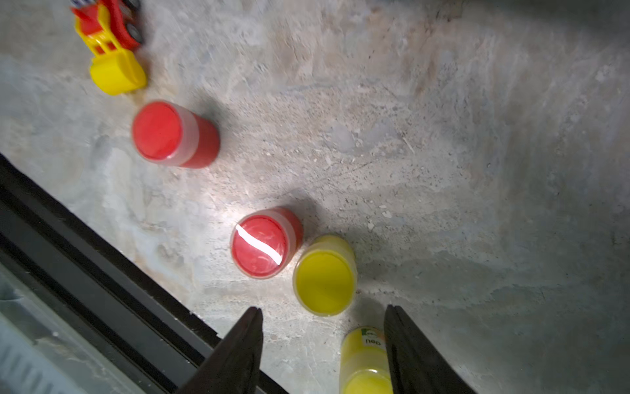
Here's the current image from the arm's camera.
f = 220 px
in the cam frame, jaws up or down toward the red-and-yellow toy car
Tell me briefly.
Should be up.

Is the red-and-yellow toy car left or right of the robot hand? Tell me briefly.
Left, as far as I can tell.

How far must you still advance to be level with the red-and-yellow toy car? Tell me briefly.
I'd say 98 millimetres.

